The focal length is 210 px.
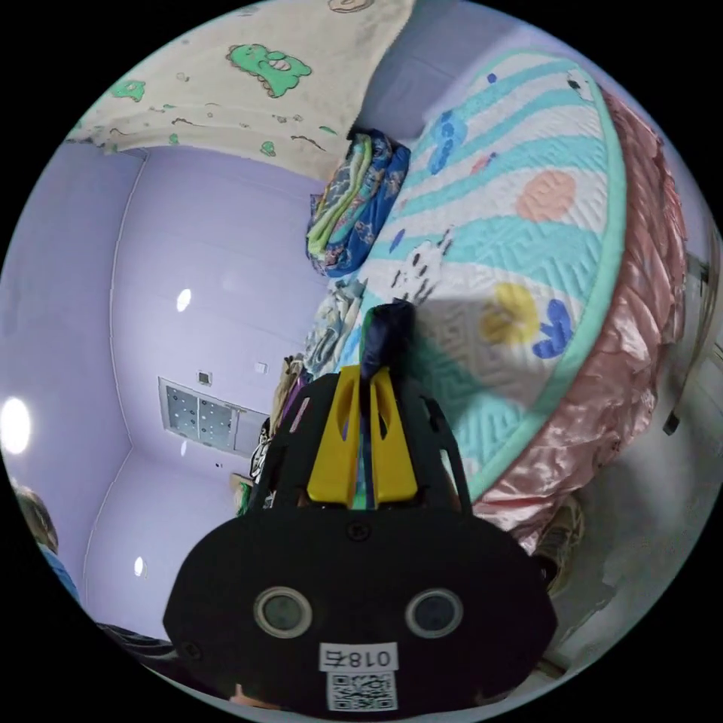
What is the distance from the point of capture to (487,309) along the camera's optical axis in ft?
0.616

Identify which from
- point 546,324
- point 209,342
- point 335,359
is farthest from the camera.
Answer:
point 209,342

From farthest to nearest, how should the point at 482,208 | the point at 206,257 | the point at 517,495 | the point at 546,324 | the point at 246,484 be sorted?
the point at 246,484 → the point at 206,257 → the point at 482,208 → the point at 517,495 → the point at 546,324

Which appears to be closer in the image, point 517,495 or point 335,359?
point 517,495

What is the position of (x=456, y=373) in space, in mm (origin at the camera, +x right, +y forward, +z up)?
(101, 217, -5)

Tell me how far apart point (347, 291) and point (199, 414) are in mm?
2793

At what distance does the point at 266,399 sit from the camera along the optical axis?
2364 mm

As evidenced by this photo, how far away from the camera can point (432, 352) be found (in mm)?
258

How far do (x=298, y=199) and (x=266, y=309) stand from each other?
1074 millimetres

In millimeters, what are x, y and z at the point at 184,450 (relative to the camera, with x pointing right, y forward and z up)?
(-2864, 2528, -1313)

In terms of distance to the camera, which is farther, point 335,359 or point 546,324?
point 335,359

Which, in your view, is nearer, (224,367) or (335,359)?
(335,359)

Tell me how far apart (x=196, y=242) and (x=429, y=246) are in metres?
2.266

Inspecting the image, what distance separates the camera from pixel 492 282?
18.5 centimetres

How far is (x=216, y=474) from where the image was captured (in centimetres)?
283.8

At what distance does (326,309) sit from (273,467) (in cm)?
77.0

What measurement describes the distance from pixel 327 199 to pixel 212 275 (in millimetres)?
1485

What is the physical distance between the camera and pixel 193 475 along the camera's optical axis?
267.9 centimetres

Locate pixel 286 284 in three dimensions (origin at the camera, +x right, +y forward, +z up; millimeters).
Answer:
(-715, 1828, 789)

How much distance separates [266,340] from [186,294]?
1.015 m

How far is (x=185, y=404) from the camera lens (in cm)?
218.7

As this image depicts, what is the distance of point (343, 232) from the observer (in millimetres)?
760

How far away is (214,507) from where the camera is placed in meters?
2.504
